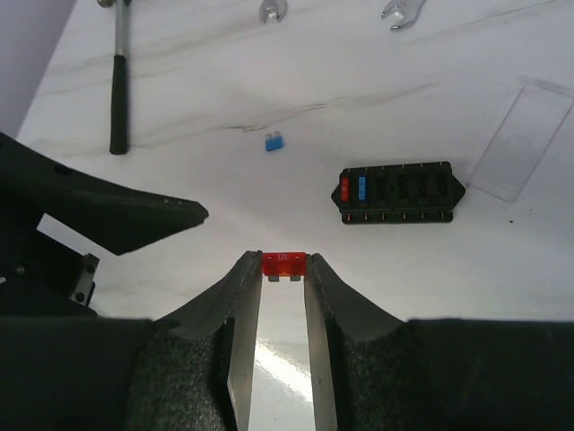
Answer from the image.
Would a 0.02 meters slot accommodate the empty fuse box seen at column 401, row 192 widthwise? (Y/N)
=> N.
Between the seated blue fuse seen at column 360, row 188 and the loose blue fuse seen at column 275, row 143, what's the distance?
=> 0.118 meters.
What's the distance between the held red fuse seen at column 284, row 262 and the empty fuse box seen at column 401, row 192?
=> 0.178 meters.
